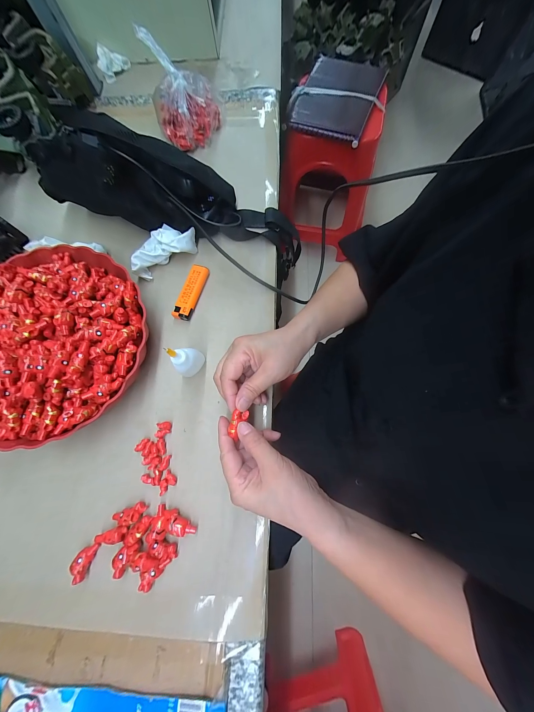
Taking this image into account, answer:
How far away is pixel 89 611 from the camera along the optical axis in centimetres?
24.9

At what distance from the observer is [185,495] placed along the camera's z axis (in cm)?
27.1

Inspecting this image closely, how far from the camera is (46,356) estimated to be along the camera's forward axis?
9.33 inches

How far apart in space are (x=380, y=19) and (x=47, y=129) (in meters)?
1.25

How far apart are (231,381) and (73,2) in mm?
818

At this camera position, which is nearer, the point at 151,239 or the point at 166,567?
the point at 166,567

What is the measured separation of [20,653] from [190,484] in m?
0.23

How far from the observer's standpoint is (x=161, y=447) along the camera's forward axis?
28.0 cm

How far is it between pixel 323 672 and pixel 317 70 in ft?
6.16

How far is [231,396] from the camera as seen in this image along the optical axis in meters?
0.25

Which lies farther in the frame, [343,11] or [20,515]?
[343,11]

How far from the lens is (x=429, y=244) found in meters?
0.20

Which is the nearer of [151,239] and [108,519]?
[108,519]

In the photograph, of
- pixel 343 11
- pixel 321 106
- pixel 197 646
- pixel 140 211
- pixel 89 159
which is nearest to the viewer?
pixel 197 646

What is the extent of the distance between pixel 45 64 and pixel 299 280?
852 millimetres

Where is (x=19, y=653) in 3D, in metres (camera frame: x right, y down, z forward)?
(-0.252, 0.303, 0.242)

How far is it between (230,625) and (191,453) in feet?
0.56

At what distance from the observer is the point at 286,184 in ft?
2.65

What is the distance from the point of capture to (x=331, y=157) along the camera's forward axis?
30.17 inches

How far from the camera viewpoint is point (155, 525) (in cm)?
25.4

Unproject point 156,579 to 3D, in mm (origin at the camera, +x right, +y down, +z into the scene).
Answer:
(-114, 232, 246)

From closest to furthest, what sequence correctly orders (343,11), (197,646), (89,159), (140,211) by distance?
(197,646) → (89,159) → (140,211) → (343,11)

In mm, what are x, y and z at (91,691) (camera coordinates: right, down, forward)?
(-170, 326, 231)
